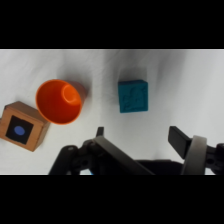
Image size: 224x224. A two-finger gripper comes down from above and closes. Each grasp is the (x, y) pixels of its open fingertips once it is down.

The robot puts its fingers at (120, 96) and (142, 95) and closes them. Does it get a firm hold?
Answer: No

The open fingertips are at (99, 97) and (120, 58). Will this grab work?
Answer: No

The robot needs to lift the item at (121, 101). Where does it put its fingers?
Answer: [[113, 97], [149, 93]]

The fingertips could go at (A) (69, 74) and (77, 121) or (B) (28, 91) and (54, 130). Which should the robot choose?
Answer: A

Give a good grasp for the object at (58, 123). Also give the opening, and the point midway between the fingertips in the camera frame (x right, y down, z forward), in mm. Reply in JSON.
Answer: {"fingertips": [[62, 77], [83, 112]], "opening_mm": 90, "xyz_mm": [-90, -41, 277]}

